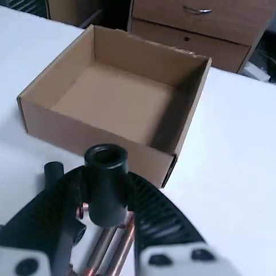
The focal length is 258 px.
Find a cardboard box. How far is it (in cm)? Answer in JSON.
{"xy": [87, 135], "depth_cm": 24.3}
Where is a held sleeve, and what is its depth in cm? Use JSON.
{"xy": [105, 201], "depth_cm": 12.7}
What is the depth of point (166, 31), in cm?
111.6
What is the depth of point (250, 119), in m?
0.32
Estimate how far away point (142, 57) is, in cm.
34.2
